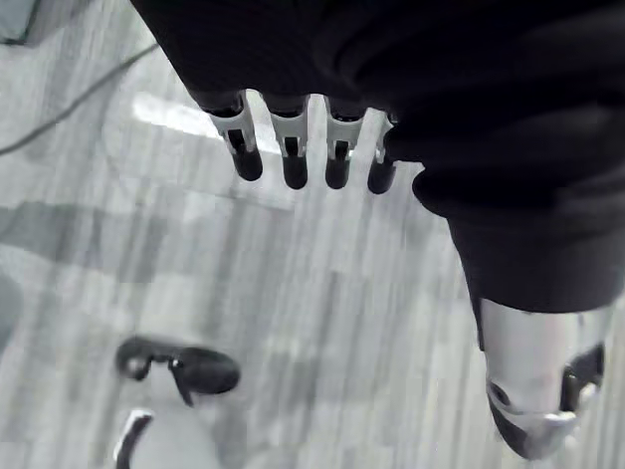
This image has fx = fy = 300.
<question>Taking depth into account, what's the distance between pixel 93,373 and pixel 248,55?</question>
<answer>Just about 581 millimeters.</answer>
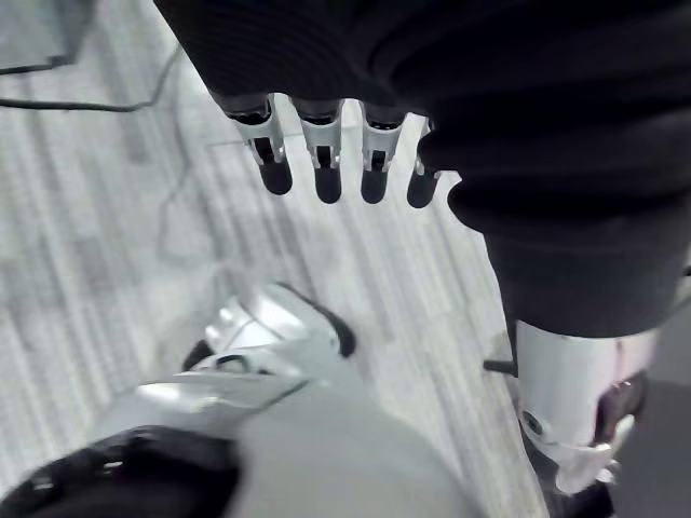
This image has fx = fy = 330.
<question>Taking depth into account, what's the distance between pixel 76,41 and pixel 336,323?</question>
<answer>Just about 634 millimeters.</answer>
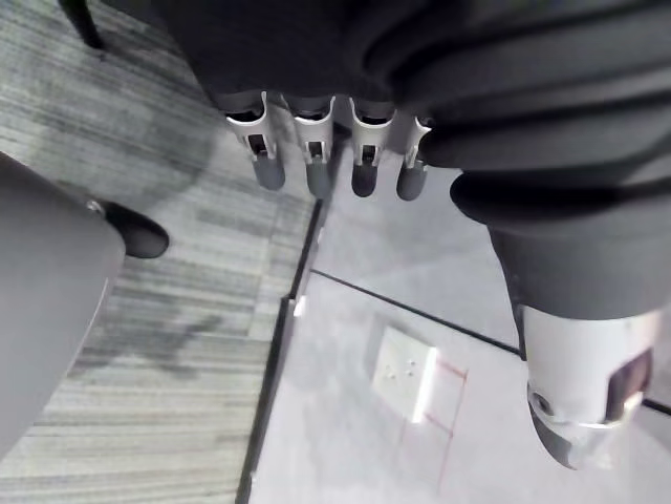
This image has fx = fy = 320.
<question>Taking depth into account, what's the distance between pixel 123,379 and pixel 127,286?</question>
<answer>Just about 166 millimeters.</answer>
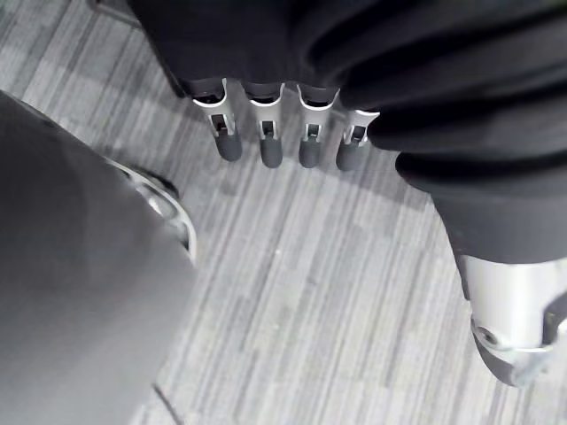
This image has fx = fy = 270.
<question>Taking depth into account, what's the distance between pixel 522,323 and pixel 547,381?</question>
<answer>Just about 978 millimeters.</answer>
